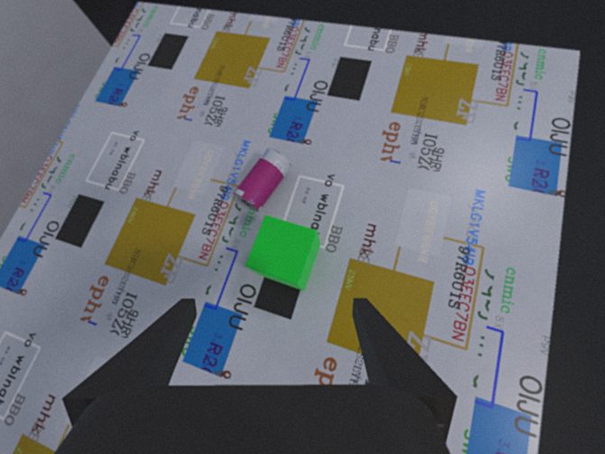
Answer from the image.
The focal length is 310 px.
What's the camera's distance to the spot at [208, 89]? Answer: Approximately 39.7 centimetres
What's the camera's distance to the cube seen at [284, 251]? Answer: Approximately 26.7 centimetres
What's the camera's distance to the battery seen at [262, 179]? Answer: Approximately 31.2 centimetres
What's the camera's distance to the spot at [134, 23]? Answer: Approximately 45.3 centimetres
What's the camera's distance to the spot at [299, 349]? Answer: Approximately 28.9 centimetres
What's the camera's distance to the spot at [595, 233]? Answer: Approximately 93.3 centimetres
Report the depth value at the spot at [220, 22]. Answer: Approximately 43.1 centimetres
